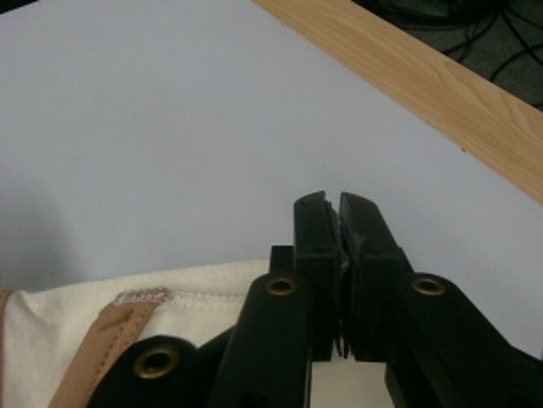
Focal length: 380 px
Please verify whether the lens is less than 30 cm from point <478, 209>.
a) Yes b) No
a)
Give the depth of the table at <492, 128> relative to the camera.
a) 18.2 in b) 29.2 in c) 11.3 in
c)
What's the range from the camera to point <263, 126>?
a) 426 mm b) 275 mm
b)
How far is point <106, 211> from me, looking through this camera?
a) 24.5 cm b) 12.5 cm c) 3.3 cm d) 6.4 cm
a)
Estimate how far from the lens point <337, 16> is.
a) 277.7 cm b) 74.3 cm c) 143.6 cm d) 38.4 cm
d)
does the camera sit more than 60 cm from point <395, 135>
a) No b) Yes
a)
